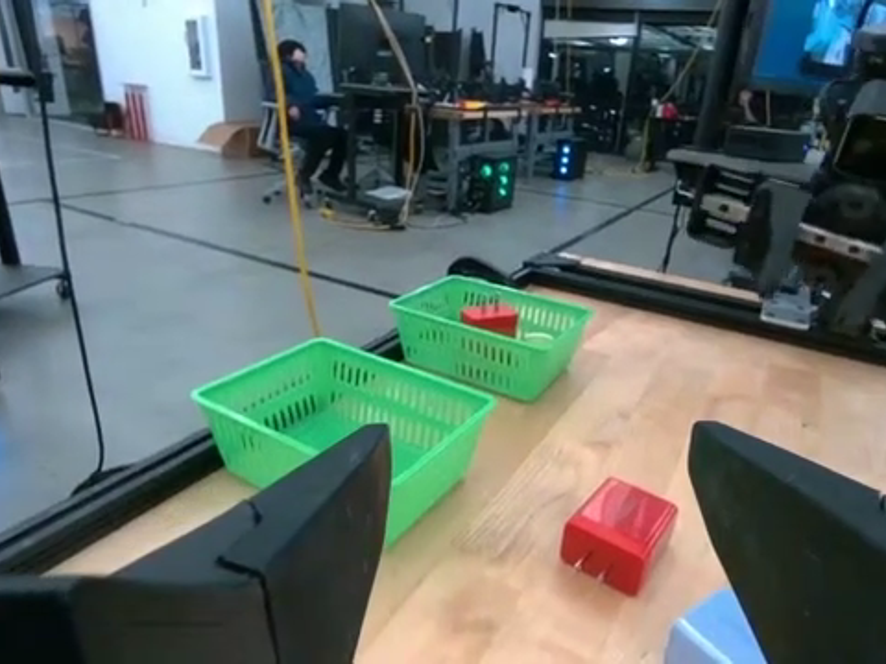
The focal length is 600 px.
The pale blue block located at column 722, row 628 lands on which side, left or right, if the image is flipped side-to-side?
left
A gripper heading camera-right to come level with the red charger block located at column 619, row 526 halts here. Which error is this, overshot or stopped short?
stopped short
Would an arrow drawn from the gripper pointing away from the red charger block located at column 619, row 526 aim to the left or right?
left
